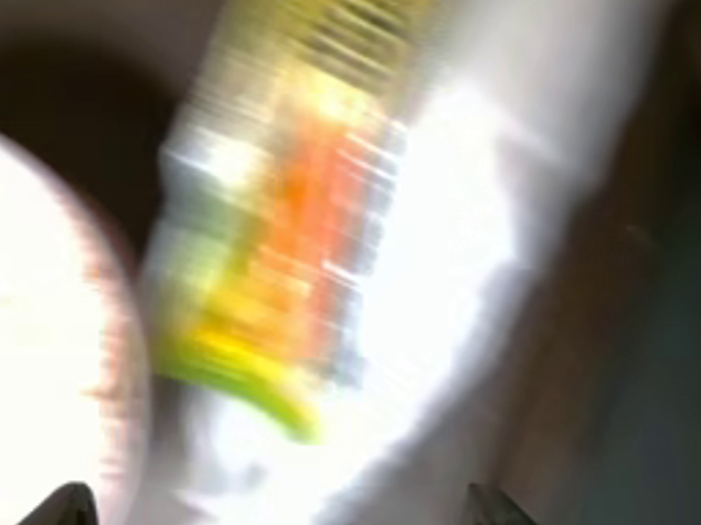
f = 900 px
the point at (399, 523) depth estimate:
0.223 m
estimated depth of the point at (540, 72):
0.187 m
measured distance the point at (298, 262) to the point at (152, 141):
0.053 m
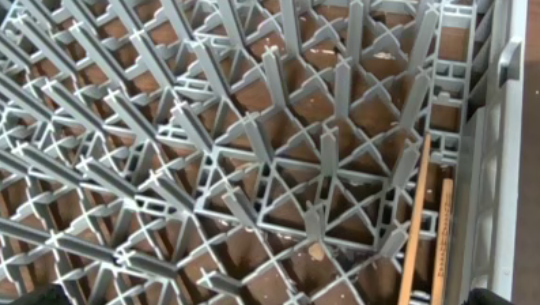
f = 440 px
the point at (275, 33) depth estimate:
0.421 m
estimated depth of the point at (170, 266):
0.347 m
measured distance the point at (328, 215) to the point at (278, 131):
0.086 m
